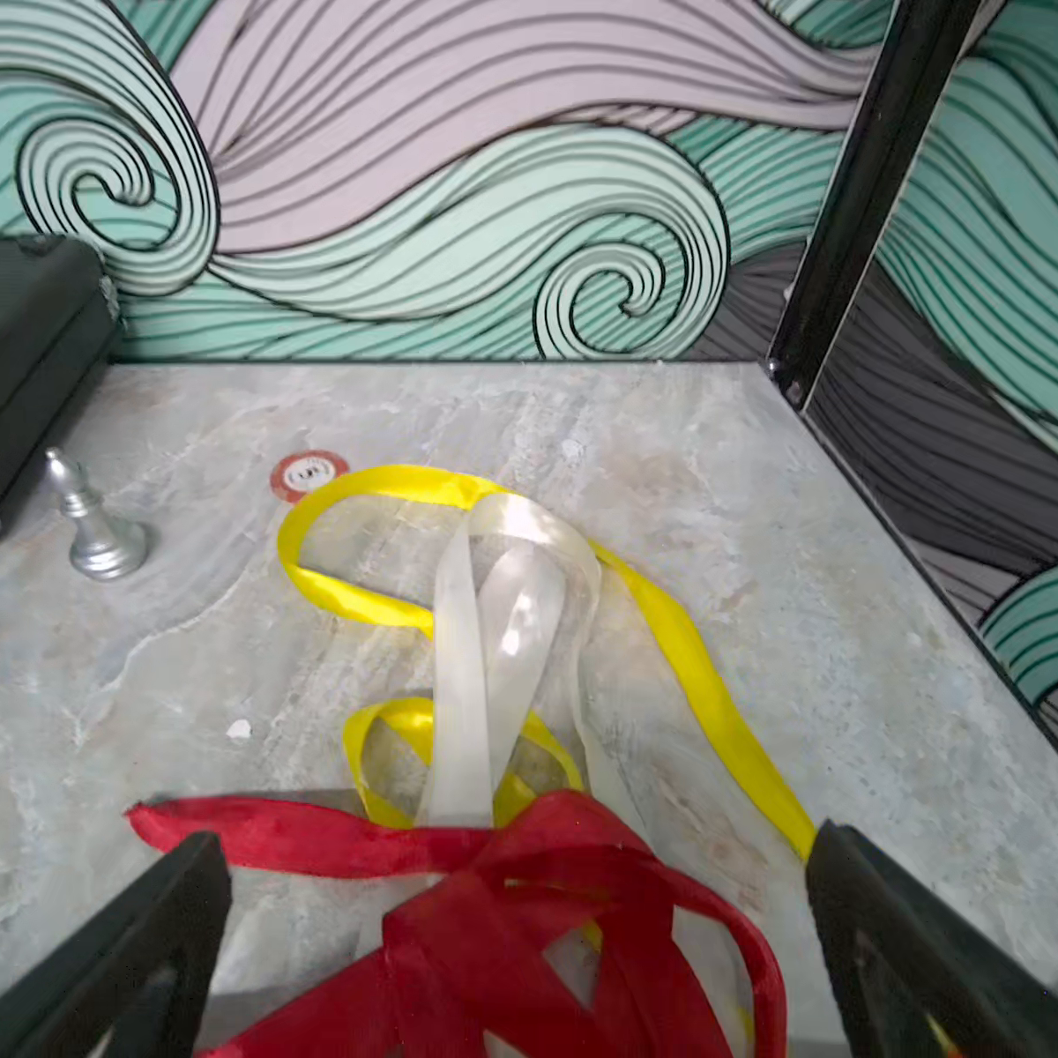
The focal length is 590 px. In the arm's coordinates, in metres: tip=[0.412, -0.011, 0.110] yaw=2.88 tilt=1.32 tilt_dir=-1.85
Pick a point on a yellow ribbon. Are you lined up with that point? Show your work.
Yellow ribbon: at (698, 659)
Spot straight below the gripper: (478, 1005)
Offset right in the image ≈ 0.092 m
Offset up in the image ≈ 0.121 m
Image right, in the arm's axes = (cos(yaw), sin(yaw)) = (cos(2.88), sin(2.88)) = (-0.966, 0.259)
Image up, in the arm's axes = (-sin(yaw), cos(yaw)) = (-0.259, -0.966)
Move = offset right * image right + offset up * image up = 0.092 * (-0.966, 0.259) + 0.121 * (-0.259, -0.966) = (-0.120, -0.093) m
Target = tip + move = (0.412, -0.011) + (-0.120, -0.093) = (0.292, -0.104) m
Distance to move = sqrt((-0.120)^2 + (-0.093)^2) = 0.152 m
Lined up (within 0.02 m)? 0.152 >= 0.02, so no
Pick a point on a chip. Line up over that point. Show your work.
Chip: at (310, 473)
Spot straight below the gripper: (478, 1005)
Offset right in the image ≈ -0.102 m
Offset up in the image ≈ 0.225 m
Image right, in the arm's axes = (cos(yaw), sin(yaw)) = (cos(2.88), sin(2.88)) = (-0.966, 0.259)
Image up, in the arm's axes = (-sin(yaw), cos(yaw)) = (-0.259, -0.966)
Move = offset right * image right + offset up * image up = -0.102 * (-0.966, 0.259) + 0.225 * (-0.259, -0.966) = (0.040, -0.244) m
Target = tip + move = (0.412, -0.011) + (0.040, -0.244) = (0.452, -0.255) m
Distance to move = sqrt(0.040^2 + (-0.244)^2) = 0.247 m
Lined up already (within 0.02 m)? 0.247 >= 0.02, so no
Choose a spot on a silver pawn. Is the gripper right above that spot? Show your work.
Silver pawn: at (94, 526)
Spot straight below the gripper: (478, 1005)
Offset right in the image ≈ -0.172 m
Offset up in the image ≈ 0.151 m
Image right, in the arm's axes = (cos(yaw), sin(yaw)) = (cos(2.88), sin(2.88)) = (-0.966, 0.259)
Image up, in the arm's axes = (-sin(yaw), cos(yaw)) = (-0.259, -0.966)
Move = offset right * image right + offset up * image up = -0.172 * (-0.966, 0.259) + 0.151 * (-0.259, -0.966) = (0.127, -0.190) m
Target = tip + move = (0.412, -0.011) + (0.127, -0.190) = (0.539, -0.201) m
Distance to move = sqrt(0.127^2 + (-0.190)^2) = 0.229 m
Lined up (within 0.02 m)? 0.229 >= 0.02, so no
